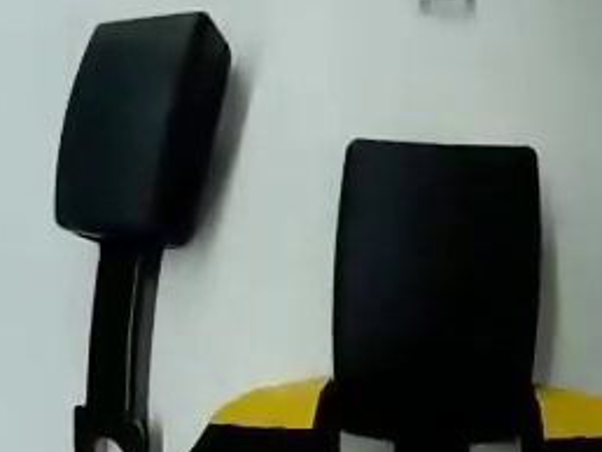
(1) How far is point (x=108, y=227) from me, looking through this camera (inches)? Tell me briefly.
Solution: The range from the camera to point (x=108, y=227) is 5.8 inches.
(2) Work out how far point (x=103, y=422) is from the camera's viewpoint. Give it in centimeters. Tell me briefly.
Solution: The depth of point (x=103, y=422) is 14.2 centimeters.
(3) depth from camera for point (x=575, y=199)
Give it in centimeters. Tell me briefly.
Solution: Looking through the camera, point (x=575, y=199) is about 13.9 centimeters away.
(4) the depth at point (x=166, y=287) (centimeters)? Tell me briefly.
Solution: Seen from the camera, point (x=166, y=287) lies at a depth of 15.9 centimeters.
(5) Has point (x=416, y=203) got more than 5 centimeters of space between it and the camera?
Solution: Yes.
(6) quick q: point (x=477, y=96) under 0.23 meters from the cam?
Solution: Yes.
